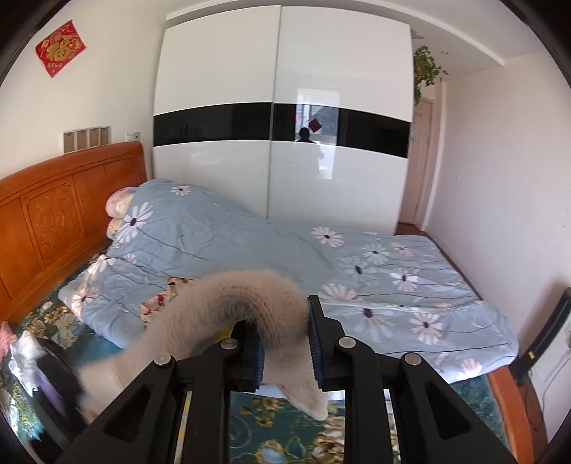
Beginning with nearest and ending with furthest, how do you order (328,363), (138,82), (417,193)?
(328,363), (138,82), (417,193)

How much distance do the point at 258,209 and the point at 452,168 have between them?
2566mm

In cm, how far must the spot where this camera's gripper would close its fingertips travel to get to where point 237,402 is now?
51.1

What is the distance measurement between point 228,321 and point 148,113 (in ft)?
7.051

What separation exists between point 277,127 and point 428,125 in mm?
2483

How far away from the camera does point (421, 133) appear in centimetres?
241.2

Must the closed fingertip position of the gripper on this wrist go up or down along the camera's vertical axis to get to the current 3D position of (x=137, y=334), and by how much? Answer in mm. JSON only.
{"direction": "down", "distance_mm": 254}

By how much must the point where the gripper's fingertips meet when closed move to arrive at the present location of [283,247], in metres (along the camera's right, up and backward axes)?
(-0.005, 0.017, -1.039)

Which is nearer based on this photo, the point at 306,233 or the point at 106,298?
the point at 106,298

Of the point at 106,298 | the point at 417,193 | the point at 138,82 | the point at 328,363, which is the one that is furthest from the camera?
the point at 417,193

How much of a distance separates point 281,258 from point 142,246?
0.694 meters

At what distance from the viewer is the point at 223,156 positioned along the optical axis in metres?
1.564

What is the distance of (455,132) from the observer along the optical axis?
1.935 m

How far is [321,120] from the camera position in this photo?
137.4cm

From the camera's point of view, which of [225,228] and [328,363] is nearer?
[328,363]

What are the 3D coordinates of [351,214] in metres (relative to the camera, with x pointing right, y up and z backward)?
(0.521, 0.233, -1.642)

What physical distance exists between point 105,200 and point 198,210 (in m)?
0.686

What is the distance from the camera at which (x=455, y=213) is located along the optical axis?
7.194 feet

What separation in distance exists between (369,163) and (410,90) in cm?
72.6

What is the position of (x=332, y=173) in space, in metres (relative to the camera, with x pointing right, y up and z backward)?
(0.349, 0.522, -1.532)

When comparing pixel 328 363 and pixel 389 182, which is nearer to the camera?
pixel 328 363

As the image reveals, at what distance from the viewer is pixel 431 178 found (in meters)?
2.542

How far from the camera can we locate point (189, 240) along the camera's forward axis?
102.0 centimetres

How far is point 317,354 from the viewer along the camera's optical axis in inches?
2.93

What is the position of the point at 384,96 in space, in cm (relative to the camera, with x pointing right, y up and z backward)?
(72.9, 108.2, -121.6)

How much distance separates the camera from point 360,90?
48.39 inches

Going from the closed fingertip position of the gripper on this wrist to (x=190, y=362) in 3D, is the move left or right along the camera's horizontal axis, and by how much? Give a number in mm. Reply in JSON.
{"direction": "left", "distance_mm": 36}
